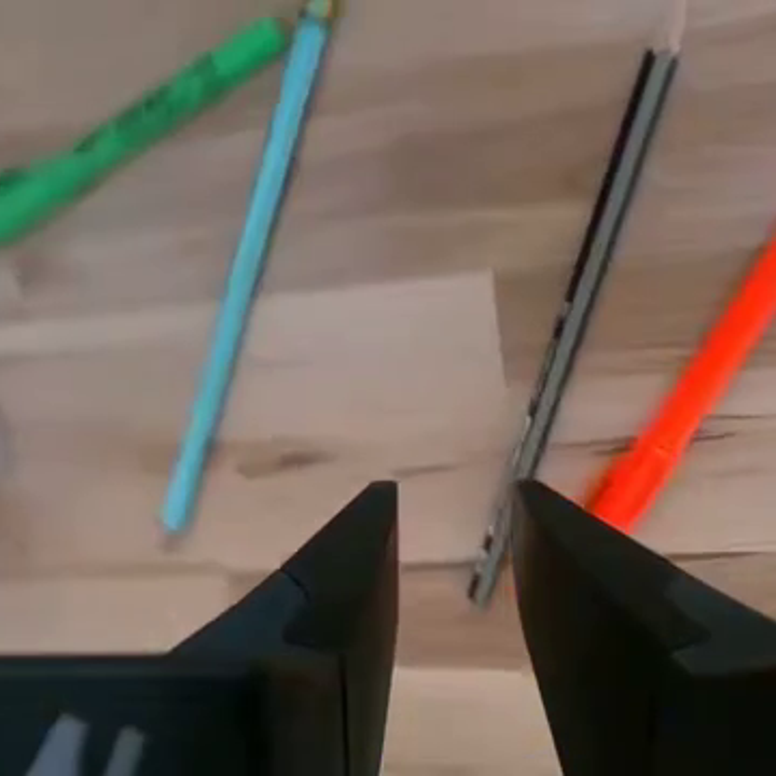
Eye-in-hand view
Query: To place a cup beside the dark pen located at 578,324 on the side away from the red-orange pen located at 718,354, should it go right or left of the dark pen located at 578,324 in the image?
[a] left
[b] right
Result: a
Query: Cutting a strip off one side of this photo to lose the teal-blue pencil located at 242,272 but keep the dark pen located at 578,324, which side should I cut, left or right?
[a] right
[b] left
Result: b
Query: With a horizontal ruler's zero at the left edge of the photo, which has the smaller reading, the green pen located at 93,147 or the teal-blue pencil located at 242,272?
[a] the green pen
[b] the teal-blue pencil
Result: a
Query: Horizontally speaking, is the red-orange pen located at 718,354 between the green pen located at 93,147 and the left edge of the image?
[a] no
[b] yes
Result: a
